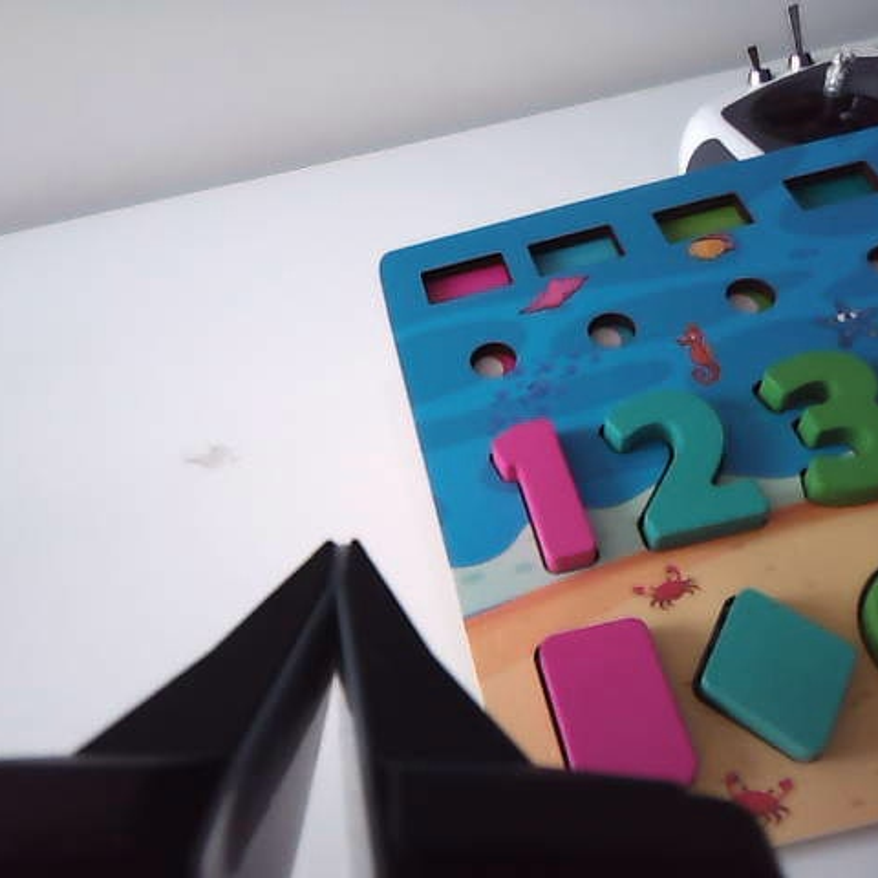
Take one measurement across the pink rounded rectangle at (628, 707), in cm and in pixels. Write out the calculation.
Real size: about 2.4 cm
Endpoints: (556, 729), (674, 694)
Apparent size = sqrt((674 - 556)^2 + (729 - 694)^2) = 123 px
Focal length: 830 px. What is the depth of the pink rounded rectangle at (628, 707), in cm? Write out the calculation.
Distance = focal length * real size / apparent size = 830 * 2.4 / 123 = 16.2 cm
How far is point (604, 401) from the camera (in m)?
0.213
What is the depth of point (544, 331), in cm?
22.9
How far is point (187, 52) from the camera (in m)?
0.457
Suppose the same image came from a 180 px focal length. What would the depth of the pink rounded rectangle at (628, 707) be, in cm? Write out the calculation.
Distance = focal length * real size / apparent size = 180 * 2.4 / 123 = 3.5 cm
